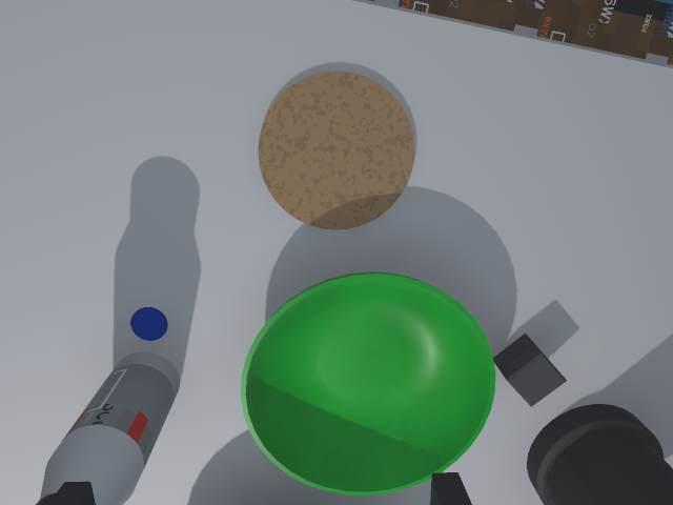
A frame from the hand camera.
1. Measured only along the gripper's pointing direction, how far away from the fingertips is the coin at [148, 323]? Use inches. No need to be exact.
7 in
2. How far am I from the coaster at [335, 150], measured at the fingertips? Use inches. No need to be exact.
8 in
3. left or right for the cube
Right
4. Say whether the arm needs to shift left or right to align with point [620, 351].
Right
5. How far must the fingertips go to be at the bottle? Use inches. No need to be exact.
6 in
6. Give me the side offset to the coin at [148, 323], measured from the fingertips. Use inches. No need to be exact.
4 in to the left
7. Work out how the tool tip must move in its own frame to touch point [511, 78]. Use inches. No need to be exact.
5 in to the right, 5 in up, 7 in forward
